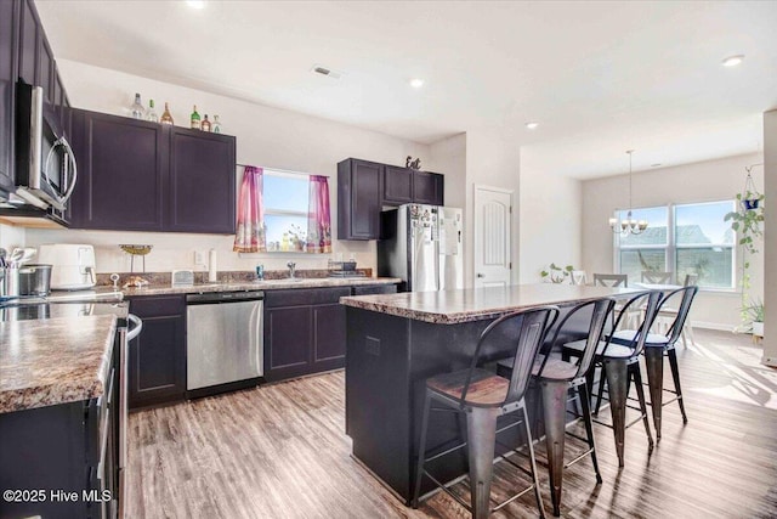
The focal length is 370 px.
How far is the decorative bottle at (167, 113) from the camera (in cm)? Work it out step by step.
Edge pixels: (166, 102), (166, 124)
True span ≈ 20.0 cm
Apparent span = 124 − 102 = 22 px
Depth = focal length × true span ÷ apparent span = 370 × 20.0 ÷ 22 = 336.4 cm
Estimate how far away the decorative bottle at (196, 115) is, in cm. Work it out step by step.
Edge pixels: (195, 105), (195, 128)
True span ≈ 22.6 cm
Apparent span = 128 − 105 = 23 px
Depth = focal length × true span ÷ apparent span = 370 × 22.6 ÷ 23 = 363.6 cm
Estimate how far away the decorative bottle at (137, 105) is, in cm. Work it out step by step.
Edge pixels: (137, 92), (137, 118)
True span ≈ 22.9 cm
Apparent span = 118 − 92 = 26 px
Depth = focal length × true span ÷ apparent span = 370 × 22.9 ÷ 26 = 325.9 cm
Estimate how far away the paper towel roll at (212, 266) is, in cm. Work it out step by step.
Edge pixels: (212, 248), (212, 283)
True span ≈ 33.1 cm
Apparent span = 283 − 248 = 35 px
Depth = focal length × true span ÷ apparent span = 370 × 33.1 ÷ 35 = 349.9 cm
